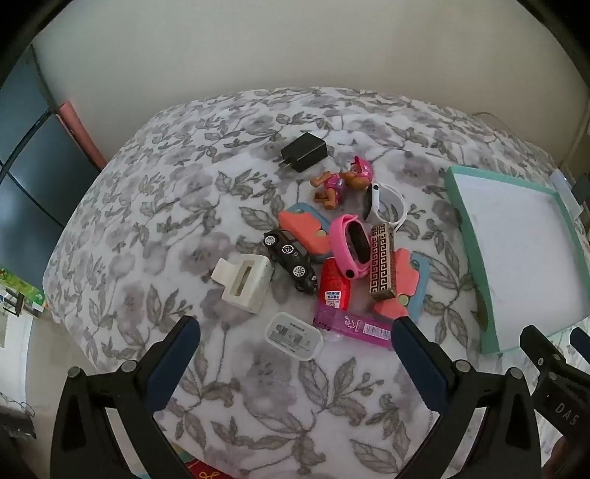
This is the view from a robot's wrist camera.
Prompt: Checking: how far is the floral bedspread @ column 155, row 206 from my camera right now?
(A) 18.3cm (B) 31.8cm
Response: B

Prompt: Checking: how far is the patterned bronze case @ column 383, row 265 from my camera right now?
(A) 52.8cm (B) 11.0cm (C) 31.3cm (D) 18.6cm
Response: D

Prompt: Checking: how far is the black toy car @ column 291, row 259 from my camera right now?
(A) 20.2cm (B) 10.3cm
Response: A

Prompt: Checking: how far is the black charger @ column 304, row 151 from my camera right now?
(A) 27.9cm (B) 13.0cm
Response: A

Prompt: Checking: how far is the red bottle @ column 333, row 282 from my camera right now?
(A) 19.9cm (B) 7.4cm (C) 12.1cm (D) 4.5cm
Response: A

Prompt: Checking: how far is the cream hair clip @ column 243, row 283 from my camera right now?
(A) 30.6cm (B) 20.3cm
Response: B

